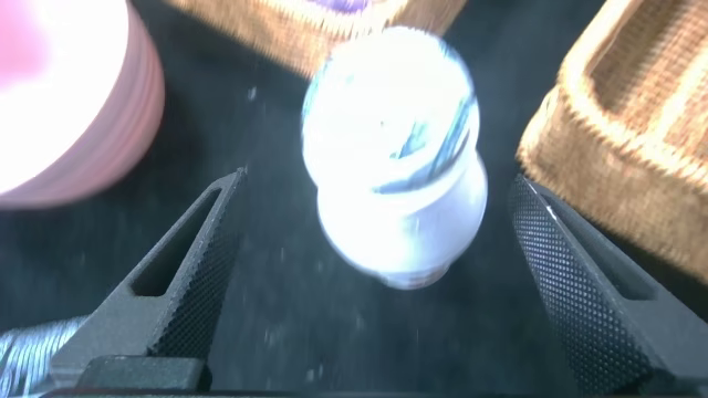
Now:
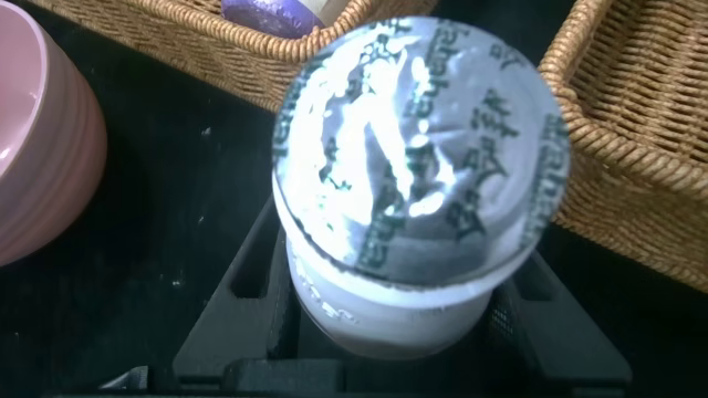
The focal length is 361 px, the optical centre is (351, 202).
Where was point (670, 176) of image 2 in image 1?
[663, 166]
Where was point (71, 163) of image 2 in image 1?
[140, 113]
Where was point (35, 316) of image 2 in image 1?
[98, 245]
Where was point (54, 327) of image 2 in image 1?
[114, 255]
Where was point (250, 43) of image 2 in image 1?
[306, 17]
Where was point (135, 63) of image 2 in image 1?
[187, 23]
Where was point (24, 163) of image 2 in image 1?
[107, 110]
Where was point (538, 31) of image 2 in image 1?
[570, 22]
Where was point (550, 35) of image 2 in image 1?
[581, 27]
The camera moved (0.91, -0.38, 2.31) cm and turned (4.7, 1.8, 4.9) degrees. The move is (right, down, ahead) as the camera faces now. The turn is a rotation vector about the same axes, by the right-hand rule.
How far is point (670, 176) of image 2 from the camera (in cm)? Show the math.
Same point in image 1: (663, 166)
Lens distortion: small
With the camera's turn undone = (663, 166) rotated by (-4.7, -1.8, -4.9) degrees = (639, 171)
Shift in x = 639 − 670 = -31 px
Pixels from centre = 639 − 351 = 288 px
Depth = (focal length × move right − pixels from centre × move ahead) / shift = (361 × 0.91 − 288 × 2.31) / (-31) = (328.51 − 665.28) / (-31) = -336.77 / (-31) = 10.9 cm
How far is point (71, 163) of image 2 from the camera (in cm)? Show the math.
Same point in image 1: (140, 113)
Lens distortion: small
With the camera's turn undone = (140, 113) rotated by (-4.7, -1.8, -4.9) degrees = (122, 161)
Shift in x = 122 − 71 = 51 px
Pixels from centre = 122 − 351 = -229 px
Depth = (focal length × move right − pixels from centre × move ahead) / shift = (361 × 0.91 − (-229) × 2.31) / 51 = (328.51 − (-528.99)) / 51 = 857.5 / 51 = 16.8 cm
